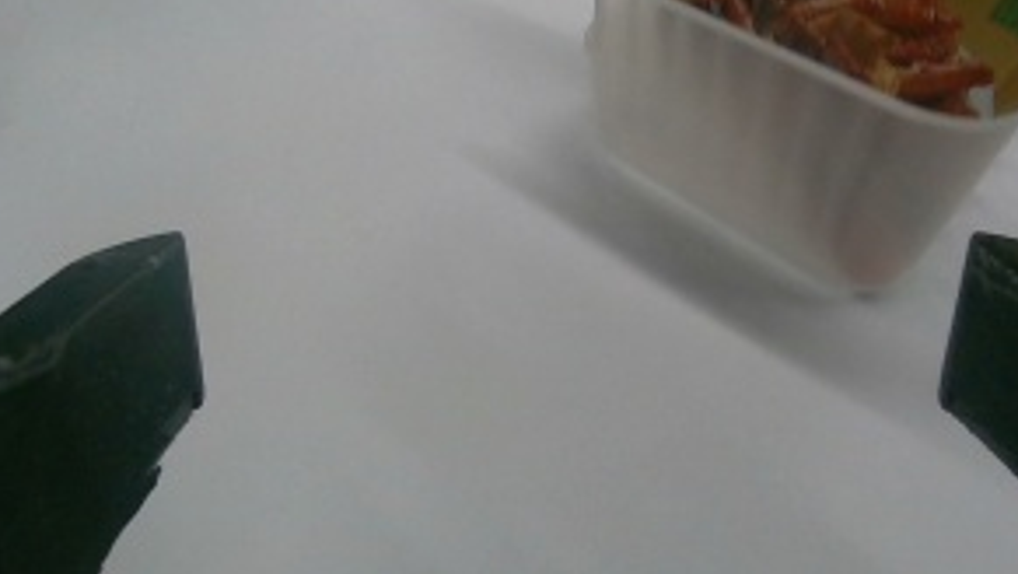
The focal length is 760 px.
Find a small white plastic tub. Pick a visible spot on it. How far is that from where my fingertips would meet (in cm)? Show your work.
Where the fingertips would meet: at (562, 257), depth: about 11.2 cm
Small white plastic tub: at (827, 169), depth: about 23.0 cm
Forward = object depth - fingertip depth = 23.0 - 11.2 = 11.8 cm
Right of the fingertips: about 9.0 cm
Down from the fingertips: about -2.0 cm
Straight-line distance = sqrt(forward^2 + right^2 + down^2) = sqrt(11.8^2 + 9.0^2 + (-2.0)^2) = 15.0 cm
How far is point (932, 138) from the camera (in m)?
0.20
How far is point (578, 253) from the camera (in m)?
0.28
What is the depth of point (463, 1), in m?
0.40
